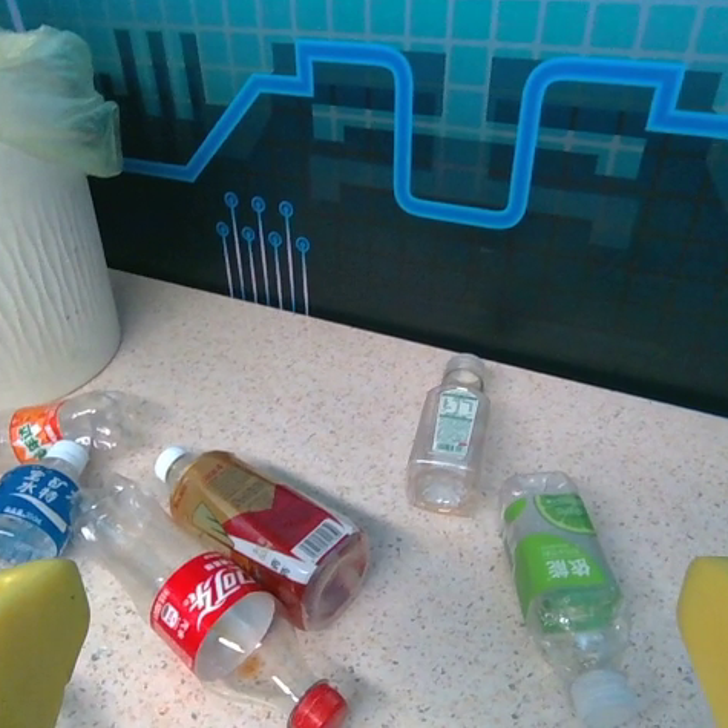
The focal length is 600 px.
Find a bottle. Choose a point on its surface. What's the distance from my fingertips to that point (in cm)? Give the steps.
Where the fingertips would meet: pixel (380, 589), depth ≈ 9.3 cm
Bottle: pixel (569, 590), depth ≈ 36.1 cm
Ahead = object depth - fingertip depth = 36.1 - 9.3 = 26.8 cm
Right of the fingertips ≈ 11.8 cm
Down from the fingertips ≈ 10.1 cm
Straight-line distance = √(ahead² + right² + down²) = √(26.8² + 11.8² + 10.1²) = 31.0 cm
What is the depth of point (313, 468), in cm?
51.9
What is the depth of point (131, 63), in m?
0.645
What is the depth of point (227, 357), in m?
0.651
